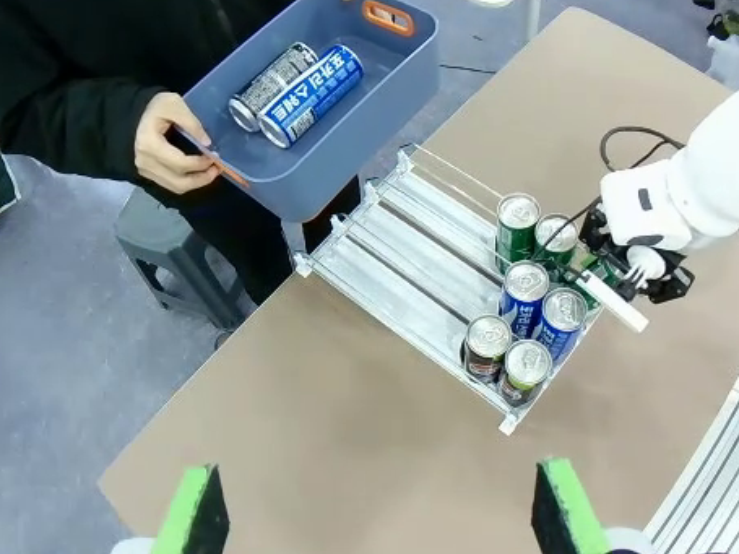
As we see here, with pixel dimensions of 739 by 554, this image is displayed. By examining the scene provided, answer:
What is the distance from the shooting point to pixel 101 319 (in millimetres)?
1884

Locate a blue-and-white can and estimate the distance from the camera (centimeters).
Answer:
(312, 91), 64.3 centimeters

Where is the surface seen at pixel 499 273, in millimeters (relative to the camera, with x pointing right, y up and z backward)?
(180, 5, -797)

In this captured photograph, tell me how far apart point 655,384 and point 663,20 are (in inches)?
88.83

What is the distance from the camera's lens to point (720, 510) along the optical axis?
2.382 ft

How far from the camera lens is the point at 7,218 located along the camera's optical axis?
2.171 m

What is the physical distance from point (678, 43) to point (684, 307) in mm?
2016

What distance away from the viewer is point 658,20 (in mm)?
2259

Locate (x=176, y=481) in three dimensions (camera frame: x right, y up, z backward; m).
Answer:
(-0.264, -0.277, -0.732)

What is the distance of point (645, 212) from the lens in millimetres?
459

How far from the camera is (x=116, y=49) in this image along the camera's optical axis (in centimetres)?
63.1

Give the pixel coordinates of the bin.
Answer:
(397,52)

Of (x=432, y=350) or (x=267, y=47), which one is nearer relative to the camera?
(x=267, y=47)

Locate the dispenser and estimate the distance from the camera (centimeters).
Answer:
[401,223], 85.3 centimeters

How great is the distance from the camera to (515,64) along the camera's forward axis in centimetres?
97.6

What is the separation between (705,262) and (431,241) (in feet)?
1.365

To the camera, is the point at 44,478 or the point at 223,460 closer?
the point at 223,460

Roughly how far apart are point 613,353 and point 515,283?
0.207 metres

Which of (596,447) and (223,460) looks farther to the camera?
(223,460)

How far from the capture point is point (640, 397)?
0.699 m
